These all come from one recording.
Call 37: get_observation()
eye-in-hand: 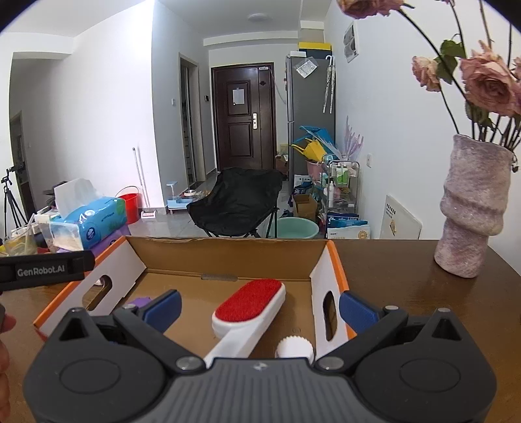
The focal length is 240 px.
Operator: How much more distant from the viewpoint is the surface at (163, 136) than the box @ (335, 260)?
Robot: Something like 2.22 m.
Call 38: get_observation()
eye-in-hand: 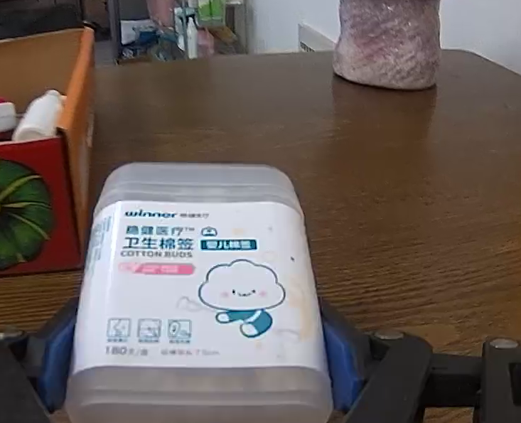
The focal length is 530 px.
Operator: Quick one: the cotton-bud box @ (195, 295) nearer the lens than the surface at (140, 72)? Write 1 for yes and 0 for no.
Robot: 1
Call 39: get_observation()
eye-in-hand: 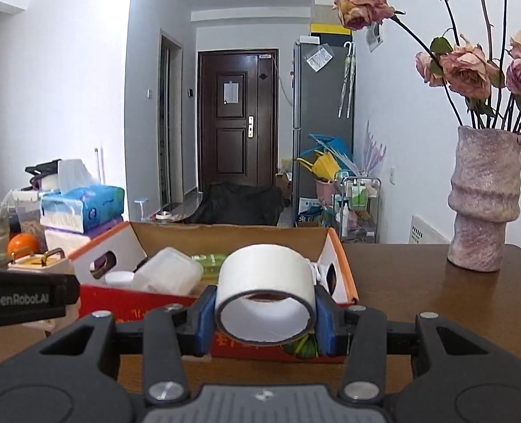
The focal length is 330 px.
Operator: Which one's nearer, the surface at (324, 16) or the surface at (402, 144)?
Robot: Pretty sure it's the surface at (402, 144).
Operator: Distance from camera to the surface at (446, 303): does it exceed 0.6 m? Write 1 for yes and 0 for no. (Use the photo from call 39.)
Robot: 0
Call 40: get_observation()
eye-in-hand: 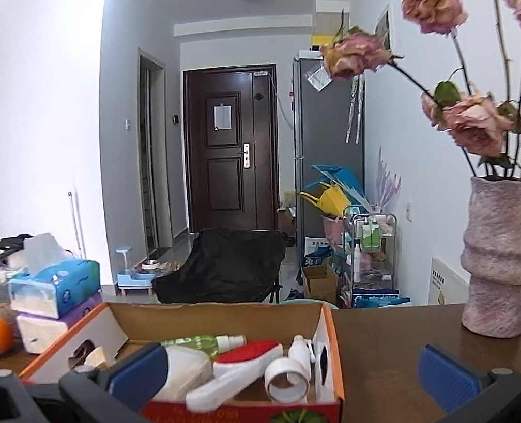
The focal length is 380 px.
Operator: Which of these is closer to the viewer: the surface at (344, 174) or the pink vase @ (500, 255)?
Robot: I'd say the pink vase @ (500, 255).
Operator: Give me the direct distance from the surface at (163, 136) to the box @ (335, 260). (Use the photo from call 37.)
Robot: approx 2.80 m
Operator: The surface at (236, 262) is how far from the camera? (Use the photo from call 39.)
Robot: 0.13 m or so.
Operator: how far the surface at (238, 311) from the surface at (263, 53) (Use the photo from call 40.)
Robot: It's about 4.48 m.
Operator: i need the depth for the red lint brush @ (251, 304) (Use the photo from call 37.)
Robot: 0.24 m from the camera.
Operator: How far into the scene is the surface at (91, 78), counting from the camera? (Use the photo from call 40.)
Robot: Estimated at 2.57 m.
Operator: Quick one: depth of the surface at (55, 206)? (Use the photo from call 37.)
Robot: About 0.39 m from the camera.
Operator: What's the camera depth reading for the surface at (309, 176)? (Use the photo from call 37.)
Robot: Close to 2.67 m.
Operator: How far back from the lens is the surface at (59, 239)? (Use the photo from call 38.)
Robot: It's about 0.23 m away.
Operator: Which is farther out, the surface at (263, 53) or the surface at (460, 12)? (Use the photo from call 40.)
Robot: I'd go with the surface at (263, 53).
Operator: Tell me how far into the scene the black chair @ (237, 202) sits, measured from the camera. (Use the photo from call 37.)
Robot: Looks like 1.62 m.
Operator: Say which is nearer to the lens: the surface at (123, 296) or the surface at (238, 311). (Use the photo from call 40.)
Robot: The closer one is the surface at (238, 311).
